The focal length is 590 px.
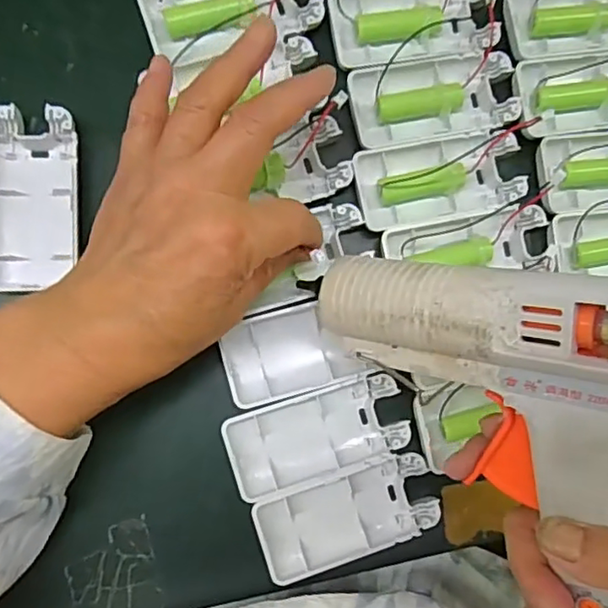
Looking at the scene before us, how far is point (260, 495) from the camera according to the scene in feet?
1.016

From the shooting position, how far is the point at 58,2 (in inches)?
13.57

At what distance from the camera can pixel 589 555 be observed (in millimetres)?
211

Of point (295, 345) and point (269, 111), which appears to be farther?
point (295, 345)

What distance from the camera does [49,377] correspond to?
0.806 ft

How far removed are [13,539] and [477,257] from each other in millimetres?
271

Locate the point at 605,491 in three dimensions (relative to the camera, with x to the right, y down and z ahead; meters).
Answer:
(0.115, 0.072, 0.216)

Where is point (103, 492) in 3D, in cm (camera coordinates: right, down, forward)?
(-10.6, 10.0, 31.8)

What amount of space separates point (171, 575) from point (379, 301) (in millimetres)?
185

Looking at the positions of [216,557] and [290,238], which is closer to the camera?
[290,238]

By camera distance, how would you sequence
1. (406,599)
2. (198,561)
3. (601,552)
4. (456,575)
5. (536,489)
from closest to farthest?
1. (601,552)
2. (536,489)
3. (406,599)
4. (198,561)
5. (456,575)

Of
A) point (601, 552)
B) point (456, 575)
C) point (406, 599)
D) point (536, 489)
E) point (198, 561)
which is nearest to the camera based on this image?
point (601, 552)

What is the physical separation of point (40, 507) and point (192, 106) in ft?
0.637

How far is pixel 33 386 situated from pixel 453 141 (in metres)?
0.244

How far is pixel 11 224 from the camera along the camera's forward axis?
0.320m

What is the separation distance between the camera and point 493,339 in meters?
0.226

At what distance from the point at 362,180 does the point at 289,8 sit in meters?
0.103

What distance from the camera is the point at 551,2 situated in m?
0.350

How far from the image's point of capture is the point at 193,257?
24.8cm

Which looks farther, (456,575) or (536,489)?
(456,575)

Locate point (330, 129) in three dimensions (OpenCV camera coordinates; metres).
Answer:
(0.015, -0.095, 0.329)

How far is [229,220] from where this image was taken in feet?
0.815

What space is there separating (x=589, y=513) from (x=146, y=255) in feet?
0.678
